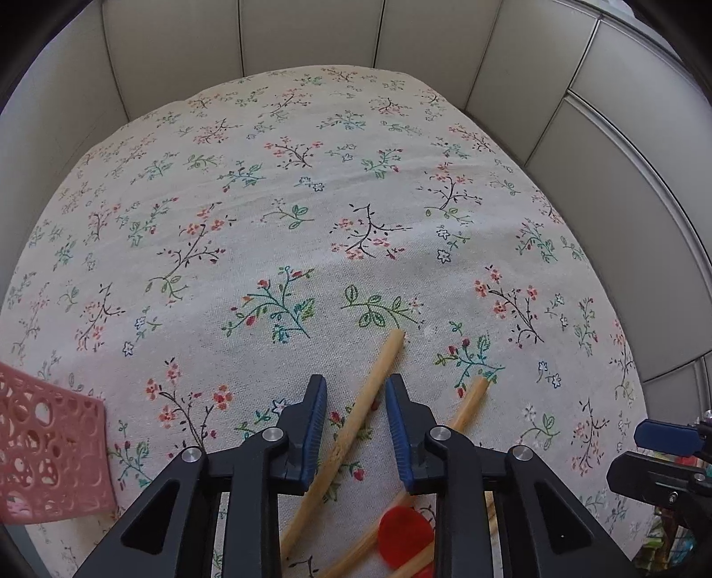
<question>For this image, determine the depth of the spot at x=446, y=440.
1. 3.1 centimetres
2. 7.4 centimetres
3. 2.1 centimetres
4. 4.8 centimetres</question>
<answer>2</answer>
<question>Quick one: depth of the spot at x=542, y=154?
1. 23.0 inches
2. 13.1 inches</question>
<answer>1</answer>
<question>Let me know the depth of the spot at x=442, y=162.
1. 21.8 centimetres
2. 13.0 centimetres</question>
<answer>1</answer>
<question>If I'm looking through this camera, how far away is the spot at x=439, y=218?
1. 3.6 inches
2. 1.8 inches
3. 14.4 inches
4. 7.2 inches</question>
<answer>4</answer>
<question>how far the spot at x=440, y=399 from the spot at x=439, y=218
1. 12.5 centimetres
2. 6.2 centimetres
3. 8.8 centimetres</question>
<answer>1</answer>
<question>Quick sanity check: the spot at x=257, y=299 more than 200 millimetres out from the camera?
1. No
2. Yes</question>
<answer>1</answer>
